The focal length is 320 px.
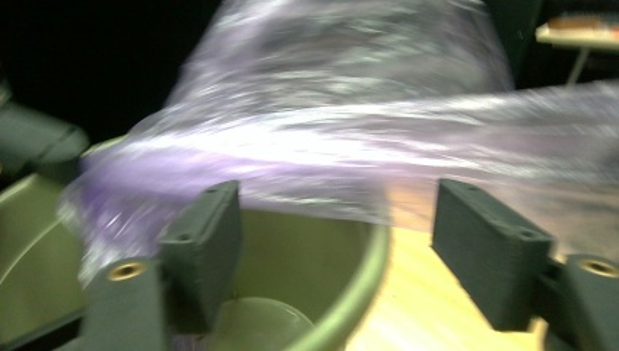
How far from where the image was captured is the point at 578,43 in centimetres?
107.8

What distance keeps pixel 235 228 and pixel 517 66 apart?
1.605m

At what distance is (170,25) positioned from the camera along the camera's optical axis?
3.743 ft

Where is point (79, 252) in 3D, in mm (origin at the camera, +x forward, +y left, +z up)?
(209, 152, -51)

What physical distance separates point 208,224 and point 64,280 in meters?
0.187

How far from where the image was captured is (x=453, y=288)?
347 millimetres

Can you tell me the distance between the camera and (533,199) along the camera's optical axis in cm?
12.8

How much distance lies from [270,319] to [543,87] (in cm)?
173.5

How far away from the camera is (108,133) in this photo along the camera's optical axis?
112.6cm

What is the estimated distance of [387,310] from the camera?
32.7 centimetres

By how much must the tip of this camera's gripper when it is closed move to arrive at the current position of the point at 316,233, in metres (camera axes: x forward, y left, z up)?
(0.149, 0.003, -0.041)

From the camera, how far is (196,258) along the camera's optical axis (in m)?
0.066

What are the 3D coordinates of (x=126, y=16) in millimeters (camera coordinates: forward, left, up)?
(1035, 600, 520)

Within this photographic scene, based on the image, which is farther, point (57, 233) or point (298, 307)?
point (298, 307)

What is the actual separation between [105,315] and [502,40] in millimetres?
1708

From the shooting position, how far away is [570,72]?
4.634 ft

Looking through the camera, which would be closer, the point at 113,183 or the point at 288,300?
the point at 113,183

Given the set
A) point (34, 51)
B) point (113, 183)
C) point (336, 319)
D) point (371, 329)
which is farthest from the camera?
point (34, 51)

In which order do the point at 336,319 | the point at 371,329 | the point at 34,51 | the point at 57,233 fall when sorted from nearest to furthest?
the point at 336,319 → the point at 57,233 → the point at 371,329 → the point at 34,51

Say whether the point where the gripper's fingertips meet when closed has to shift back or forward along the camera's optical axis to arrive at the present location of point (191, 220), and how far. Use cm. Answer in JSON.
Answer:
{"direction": "back", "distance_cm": 3.7}

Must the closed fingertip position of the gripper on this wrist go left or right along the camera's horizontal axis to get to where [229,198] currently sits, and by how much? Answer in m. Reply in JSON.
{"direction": "left", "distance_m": 0.031}

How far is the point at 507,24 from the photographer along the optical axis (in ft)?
4.414

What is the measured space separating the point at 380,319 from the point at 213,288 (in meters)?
0.288

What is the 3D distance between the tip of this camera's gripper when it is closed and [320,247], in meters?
0.163

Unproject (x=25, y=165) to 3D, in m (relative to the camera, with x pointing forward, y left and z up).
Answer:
(0.139, 0.125, 0.004)

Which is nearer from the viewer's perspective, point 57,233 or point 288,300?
point 57,233

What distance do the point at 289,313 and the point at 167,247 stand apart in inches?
11.35
